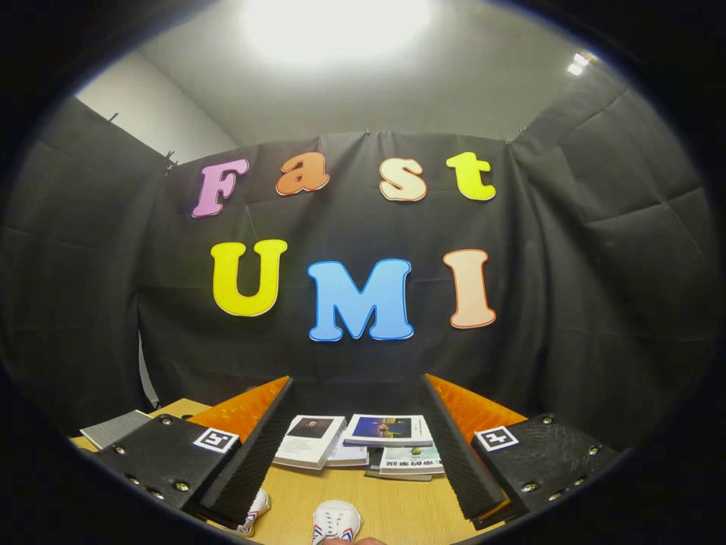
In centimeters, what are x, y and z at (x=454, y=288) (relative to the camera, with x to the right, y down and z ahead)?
(31.1, 5.8, 79.7)

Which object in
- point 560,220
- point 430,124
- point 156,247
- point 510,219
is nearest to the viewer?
point 560,220

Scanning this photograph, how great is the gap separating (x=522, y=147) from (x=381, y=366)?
1.16 meters

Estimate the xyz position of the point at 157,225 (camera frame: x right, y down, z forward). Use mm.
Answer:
(-1123, -315, 994)

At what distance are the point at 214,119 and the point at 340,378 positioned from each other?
3447mm

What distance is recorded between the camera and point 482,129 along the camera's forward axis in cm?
212.0

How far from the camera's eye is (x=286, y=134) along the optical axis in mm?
2527

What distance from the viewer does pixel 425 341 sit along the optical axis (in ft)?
2.51

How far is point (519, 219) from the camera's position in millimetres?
787

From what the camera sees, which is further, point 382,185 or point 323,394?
point 382,185

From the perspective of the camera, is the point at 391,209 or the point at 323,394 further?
the point at 391,209

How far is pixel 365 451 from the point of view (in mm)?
451

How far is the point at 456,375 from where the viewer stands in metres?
0.73

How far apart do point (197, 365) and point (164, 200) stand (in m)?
1.06

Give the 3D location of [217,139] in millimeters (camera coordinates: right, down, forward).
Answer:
(-1773, -1908, 2244)

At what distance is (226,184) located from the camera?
3.290 feet

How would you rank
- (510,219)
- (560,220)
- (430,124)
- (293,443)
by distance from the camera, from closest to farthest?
1. (293,443)
2. (560,220)
3. (510,219)
4. (430,124)

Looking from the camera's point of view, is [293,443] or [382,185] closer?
[293,443]

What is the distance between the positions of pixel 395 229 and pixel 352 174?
0.33 m

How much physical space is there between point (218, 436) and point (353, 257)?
2.625ft

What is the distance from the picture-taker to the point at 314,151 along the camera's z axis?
0.99 metres

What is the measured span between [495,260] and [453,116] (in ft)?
7.64

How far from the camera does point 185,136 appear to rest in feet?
5.65
